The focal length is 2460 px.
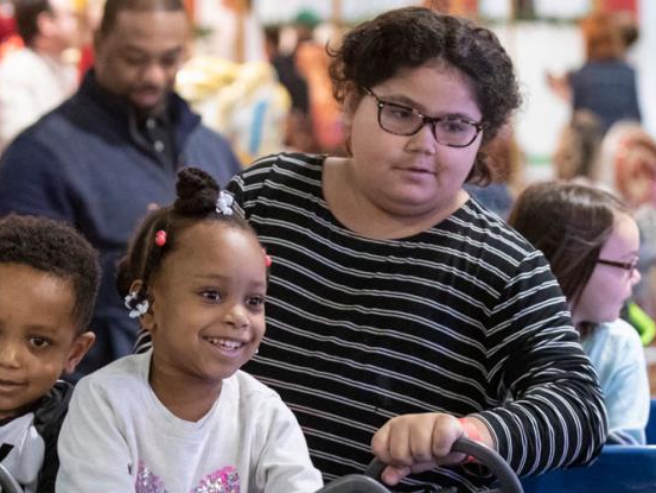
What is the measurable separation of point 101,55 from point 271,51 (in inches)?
357

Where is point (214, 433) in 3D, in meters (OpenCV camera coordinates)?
(-0.15, 0.25, 3.34)

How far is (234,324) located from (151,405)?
164mm

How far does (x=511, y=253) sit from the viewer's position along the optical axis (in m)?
3.81

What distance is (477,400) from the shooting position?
3796 mm

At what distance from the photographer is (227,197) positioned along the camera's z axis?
3467mm

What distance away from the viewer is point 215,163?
6.50 metres

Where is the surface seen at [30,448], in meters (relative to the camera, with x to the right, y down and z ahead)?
(-0.44, 0.30, 3.63)

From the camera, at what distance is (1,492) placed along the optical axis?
3.58 m

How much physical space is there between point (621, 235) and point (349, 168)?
0.88 m

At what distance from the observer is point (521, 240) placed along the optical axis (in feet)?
12.7

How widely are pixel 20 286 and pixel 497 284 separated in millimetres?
723

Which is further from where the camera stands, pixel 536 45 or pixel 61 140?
pixel 536 45

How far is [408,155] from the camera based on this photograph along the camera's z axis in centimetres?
380

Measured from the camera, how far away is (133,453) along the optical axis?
3242 millimetres

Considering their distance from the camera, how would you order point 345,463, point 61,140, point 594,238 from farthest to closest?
point 61,140
point 594,238
point 345,463

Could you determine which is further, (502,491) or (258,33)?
(258,33)

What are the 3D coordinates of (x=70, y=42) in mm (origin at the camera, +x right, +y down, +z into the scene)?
(-1043, -827, 9987)

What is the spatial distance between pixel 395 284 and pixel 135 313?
55 centimetres

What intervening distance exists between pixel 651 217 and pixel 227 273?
7.00 metres

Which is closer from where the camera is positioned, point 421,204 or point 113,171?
point 421,204

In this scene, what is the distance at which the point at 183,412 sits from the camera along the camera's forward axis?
3.34 meters

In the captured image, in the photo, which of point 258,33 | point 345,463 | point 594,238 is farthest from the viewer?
point 258,33
